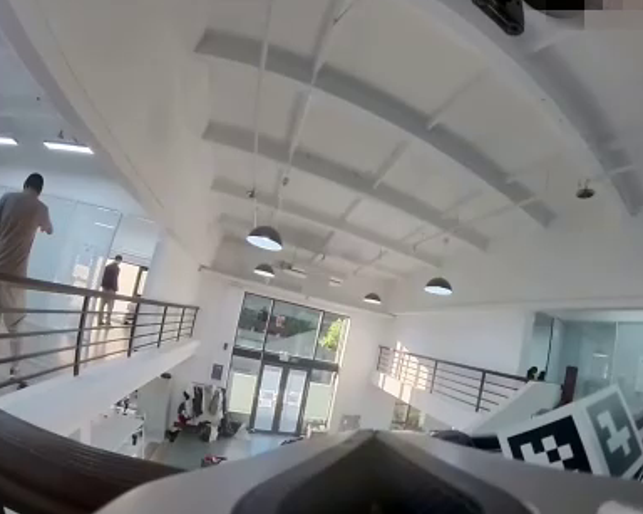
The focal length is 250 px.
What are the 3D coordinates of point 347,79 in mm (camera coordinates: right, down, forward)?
(209, -1969, 2648)

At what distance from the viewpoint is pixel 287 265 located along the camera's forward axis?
6.583 metres

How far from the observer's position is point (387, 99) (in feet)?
8.934

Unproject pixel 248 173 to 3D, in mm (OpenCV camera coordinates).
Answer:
(-1330, -1529, 4734)

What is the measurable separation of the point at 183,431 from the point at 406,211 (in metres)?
7.864

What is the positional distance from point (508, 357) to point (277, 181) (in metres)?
5.354

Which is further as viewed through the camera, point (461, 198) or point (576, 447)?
point (461, 198)

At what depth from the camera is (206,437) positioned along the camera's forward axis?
5.674 metres

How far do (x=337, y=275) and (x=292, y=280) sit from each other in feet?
4.108

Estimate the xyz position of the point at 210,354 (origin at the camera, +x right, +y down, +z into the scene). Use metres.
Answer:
(-3.088, 2.485, 6.478)

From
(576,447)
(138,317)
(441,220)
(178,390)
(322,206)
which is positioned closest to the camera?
(576,447)

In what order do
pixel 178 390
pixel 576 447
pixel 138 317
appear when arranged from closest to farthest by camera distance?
pixel 576 447 → pixel 138 317 → pixel 178 390

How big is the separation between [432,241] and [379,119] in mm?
3211

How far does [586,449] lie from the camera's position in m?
0.067

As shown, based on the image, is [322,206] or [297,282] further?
[297,282]

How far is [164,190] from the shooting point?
11.308 ft

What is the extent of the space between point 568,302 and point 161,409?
9.281m

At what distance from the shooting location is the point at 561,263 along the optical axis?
296.8 centimetres

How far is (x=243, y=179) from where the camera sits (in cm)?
496.6

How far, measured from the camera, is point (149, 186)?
302.9 cm

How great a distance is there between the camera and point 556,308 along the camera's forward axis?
292.6 centimetres

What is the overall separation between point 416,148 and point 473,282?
3.022 meters

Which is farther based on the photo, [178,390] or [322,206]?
[178,390]
